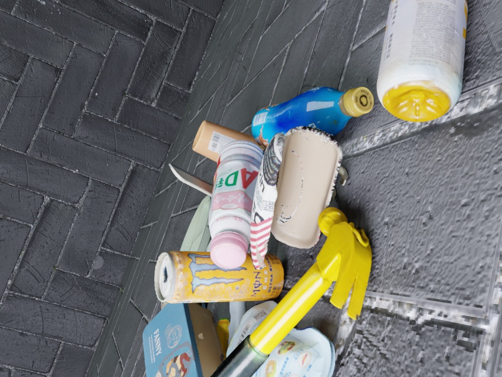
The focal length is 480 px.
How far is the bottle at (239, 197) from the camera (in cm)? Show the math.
Endpoints: (242, 140), (222, 268)
Actual size ≈ 16.1 cm
Apparent size = √((242 - 222)² + (268 - 140)²) = 130 px
Depth = focal length × actual size / apparent size = 480 × 16.1 / 130 = 59.4 cm
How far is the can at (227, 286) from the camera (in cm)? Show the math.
Endpoints: (154, 276), (284, 276)
Actual size ≈ 15.4 cm
Apparent size = 284 - 154 = 130 px
Depth = focal length × actual size / apparent size = 480 × 15.4 / 130 = 56.9 cm
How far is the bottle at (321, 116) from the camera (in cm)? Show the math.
Endpoints: (250, 124), (374, 104)
Actual size ≈ 16.0 cm
Apparent size = √((374 - 250)² + (124 - 104)²) = 126 px
Depth = focal length × actual size / apparent size = 480 × 16.0 / 126 = 61.0 cm
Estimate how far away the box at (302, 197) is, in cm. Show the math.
Endpoints: (298, 126), (261, 268)
Actual size ≈ 14.9 cm
Apparent size = √((298 - 261)² + (268 - 126)²) = 147 px
Depth = focal length × actual size / apparent size = 480 × 14.9 / 147 = 48.7 cm
